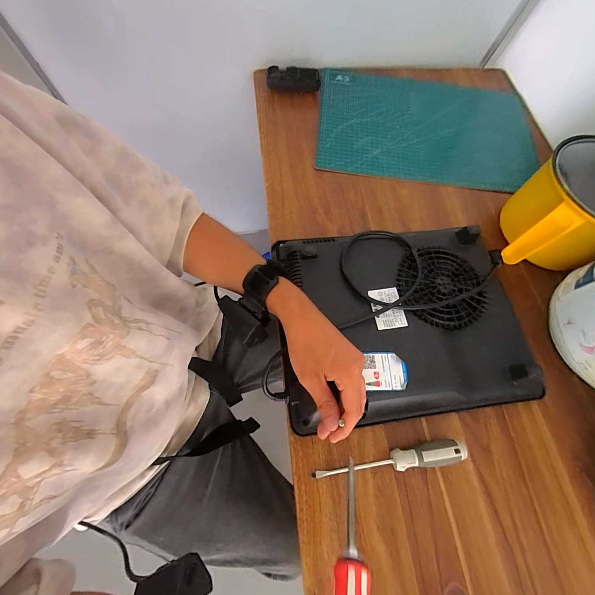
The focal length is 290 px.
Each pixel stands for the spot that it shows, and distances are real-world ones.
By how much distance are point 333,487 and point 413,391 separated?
0.149 m

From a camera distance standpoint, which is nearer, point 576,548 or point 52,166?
point 52,166

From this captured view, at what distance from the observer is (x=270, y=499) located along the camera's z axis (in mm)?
516

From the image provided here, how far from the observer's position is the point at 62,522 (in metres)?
0.331

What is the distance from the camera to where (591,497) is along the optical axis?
0.358 metres

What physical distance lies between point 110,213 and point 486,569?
53.1 cm

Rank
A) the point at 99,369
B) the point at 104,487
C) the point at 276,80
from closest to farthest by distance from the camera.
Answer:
the point at 99,369 → the point at 104,487 → the point at 276,80

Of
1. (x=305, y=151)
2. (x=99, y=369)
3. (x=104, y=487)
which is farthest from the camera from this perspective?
(x=305, y=151)

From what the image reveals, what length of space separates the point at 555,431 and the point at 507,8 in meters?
0.799

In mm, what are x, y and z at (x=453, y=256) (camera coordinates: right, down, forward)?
(223, -58, 411)

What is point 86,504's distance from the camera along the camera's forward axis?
0.358m

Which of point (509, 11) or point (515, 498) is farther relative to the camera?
point (509, 11)

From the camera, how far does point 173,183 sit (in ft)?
1.234

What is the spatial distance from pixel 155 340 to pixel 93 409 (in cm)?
7.7

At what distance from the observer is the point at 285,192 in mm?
519

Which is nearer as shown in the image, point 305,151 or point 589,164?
point 589,164

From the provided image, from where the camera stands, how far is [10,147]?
17.8 centimetres

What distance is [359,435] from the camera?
0.362 meters

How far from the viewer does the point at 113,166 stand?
10.58 inches

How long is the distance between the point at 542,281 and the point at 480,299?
0.499 feet

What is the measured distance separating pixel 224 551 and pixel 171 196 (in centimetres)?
55.1

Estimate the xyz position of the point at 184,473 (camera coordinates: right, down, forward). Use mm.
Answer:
(-182, 283, 463)

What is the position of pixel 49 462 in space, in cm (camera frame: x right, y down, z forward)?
(-18.2, 12.1, 21.2)
